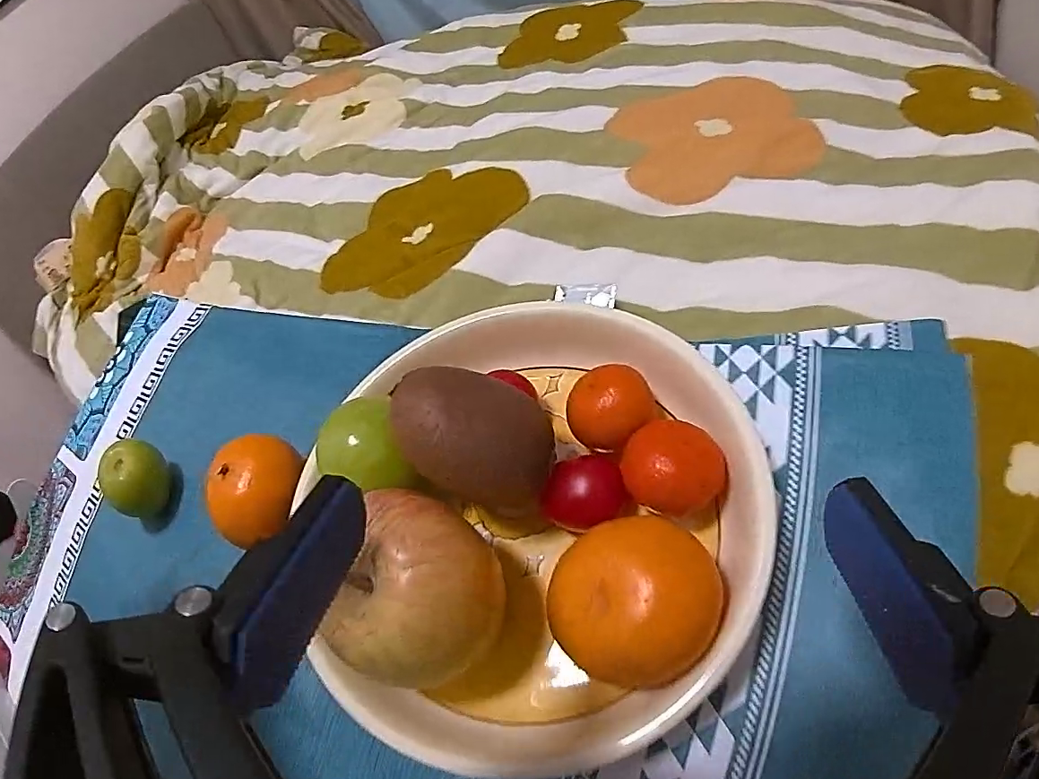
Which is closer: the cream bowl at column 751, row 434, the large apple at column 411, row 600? The large apple.
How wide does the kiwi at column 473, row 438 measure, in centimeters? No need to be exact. 5 centimeters.
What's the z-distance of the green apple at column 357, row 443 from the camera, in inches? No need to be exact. 8 inches.
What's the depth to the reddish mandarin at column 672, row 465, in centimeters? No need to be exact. 19 centimeters.
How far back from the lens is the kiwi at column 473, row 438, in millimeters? 183 millimeters.
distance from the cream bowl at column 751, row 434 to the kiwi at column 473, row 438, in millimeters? 98 millimeters.
